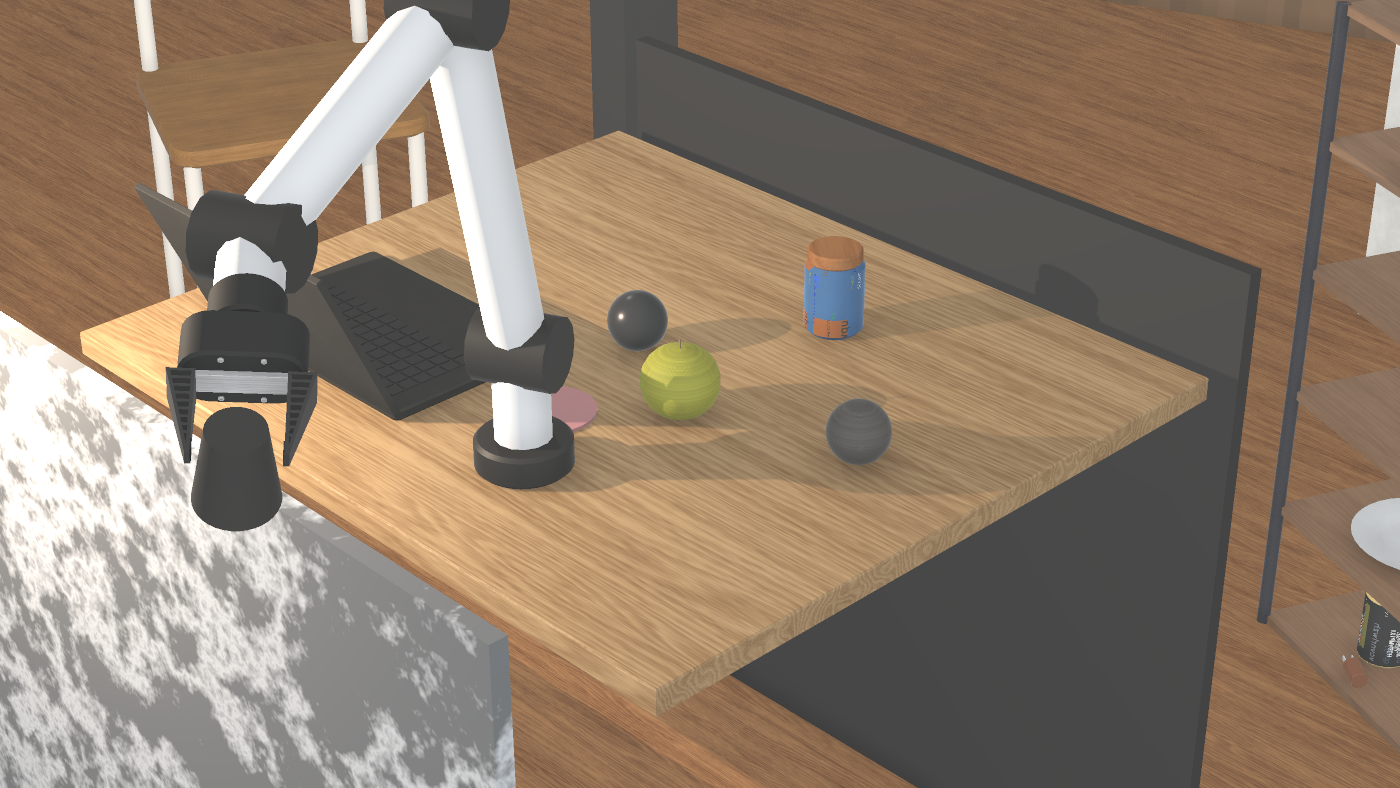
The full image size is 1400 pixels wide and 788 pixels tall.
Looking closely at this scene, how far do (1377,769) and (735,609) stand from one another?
1.44 meters

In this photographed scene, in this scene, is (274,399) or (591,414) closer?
(274,399)

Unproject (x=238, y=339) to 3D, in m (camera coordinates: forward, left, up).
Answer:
(1.966, 0.369, 0.044)

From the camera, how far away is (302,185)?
206.9 cm

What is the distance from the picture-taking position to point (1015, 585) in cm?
303.0

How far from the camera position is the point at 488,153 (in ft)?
7.25

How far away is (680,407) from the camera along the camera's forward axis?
2516mm

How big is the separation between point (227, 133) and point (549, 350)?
1.88 metres

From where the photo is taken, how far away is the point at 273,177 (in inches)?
81.54

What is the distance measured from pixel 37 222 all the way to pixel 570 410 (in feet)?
8.59

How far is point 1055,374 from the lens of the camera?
8.650ft

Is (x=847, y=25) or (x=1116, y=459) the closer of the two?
(x=1116, y=459)

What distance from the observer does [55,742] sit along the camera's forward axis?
269.6 centimetres

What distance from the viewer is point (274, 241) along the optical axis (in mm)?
2039

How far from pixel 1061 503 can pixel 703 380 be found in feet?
1.99

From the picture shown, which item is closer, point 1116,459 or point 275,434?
point 275,434

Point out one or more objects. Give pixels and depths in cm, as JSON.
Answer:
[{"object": "ball", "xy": [858, 431], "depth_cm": 243.2}, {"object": "cup", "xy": [236, 472], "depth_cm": 188.1}]

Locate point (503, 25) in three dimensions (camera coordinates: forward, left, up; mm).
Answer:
(2144, 171, 321)
